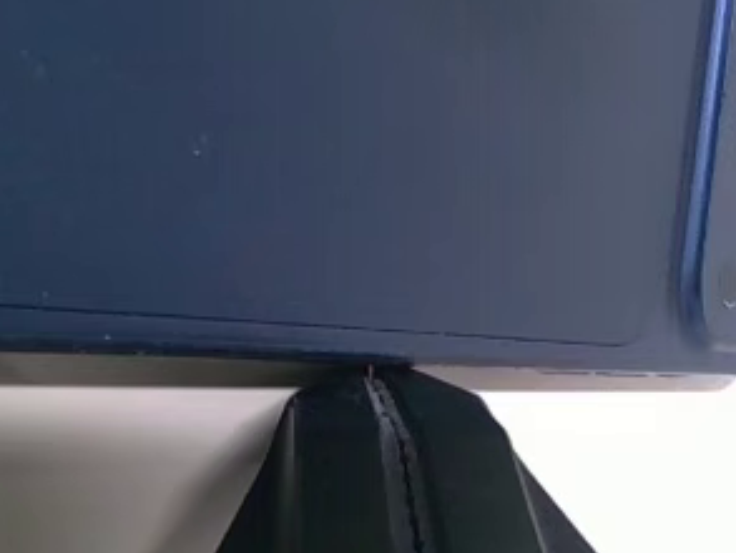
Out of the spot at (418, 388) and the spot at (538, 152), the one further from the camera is the spot at (538, 152).
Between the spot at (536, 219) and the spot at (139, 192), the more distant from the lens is the spot at (536, 219).
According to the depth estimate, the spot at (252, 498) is 7 cm from the camera.
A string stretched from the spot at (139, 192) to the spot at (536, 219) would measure 5 cm.
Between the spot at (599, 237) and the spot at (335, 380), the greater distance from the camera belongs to the spot at (599, 237).
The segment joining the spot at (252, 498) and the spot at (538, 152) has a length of 5 cm.
